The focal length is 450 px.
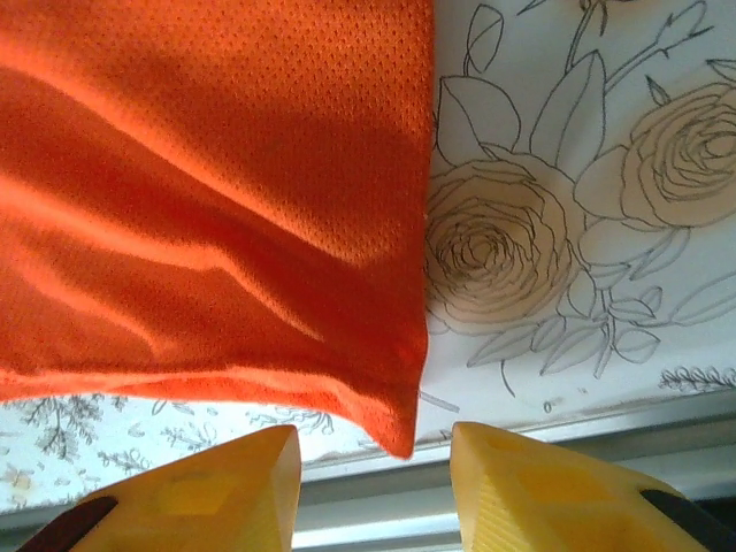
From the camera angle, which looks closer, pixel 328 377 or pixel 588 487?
pixel 588 487

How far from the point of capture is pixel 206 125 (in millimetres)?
85

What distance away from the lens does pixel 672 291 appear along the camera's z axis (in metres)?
0.092

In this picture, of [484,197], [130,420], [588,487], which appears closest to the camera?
[588,487]

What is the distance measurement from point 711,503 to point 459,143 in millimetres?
121

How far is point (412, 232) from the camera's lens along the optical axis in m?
0.090

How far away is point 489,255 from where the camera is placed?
9.5 centimetres

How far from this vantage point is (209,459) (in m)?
0.075

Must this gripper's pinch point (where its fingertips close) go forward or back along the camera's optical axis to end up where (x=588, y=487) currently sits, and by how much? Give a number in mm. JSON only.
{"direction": "back", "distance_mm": 26}

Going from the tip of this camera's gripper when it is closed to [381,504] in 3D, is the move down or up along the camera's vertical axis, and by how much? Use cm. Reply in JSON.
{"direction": "down", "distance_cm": 3.8}

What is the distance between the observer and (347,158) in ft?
0.283

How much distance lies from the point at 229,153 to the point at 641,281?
0.087 m

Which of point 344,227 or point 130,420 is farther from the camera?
point 130,420

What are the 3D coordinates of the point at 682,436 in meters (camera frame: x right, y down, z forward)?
(0.078, 0.040, 0.111)

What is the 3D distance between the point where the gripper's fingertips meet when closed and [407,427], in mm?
13

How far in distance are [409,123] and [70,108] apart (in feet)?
0.221

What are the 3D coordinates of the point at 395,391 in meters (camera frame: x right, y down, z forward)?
(0.005, 0.026, 0.102)

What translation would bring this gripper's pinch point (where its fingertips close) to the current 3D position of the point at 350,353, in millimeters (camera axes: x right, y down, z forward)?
(-6, -18, 8)

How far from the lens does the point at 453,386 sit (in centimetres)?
11.4

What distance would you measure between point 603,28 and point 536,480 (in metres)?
0.074

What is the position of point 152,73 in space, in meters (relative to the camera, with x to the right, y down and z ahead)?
(-0.040, -0.037, 0.081)

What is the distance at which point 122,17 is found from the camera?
0.253 ft

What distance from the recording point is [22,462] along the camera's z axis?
0.162 meters

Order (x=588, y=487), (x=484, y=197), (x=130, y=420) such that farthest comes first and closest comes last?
(x=130, y=420), (x=484, y=197), (x=588, y=487)

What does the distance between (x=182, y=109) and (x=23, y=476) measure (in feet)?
0.542

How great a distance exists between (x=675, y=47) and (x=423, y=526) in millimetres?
144

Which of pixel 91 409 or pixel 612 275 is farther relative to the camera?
pixel 91 409
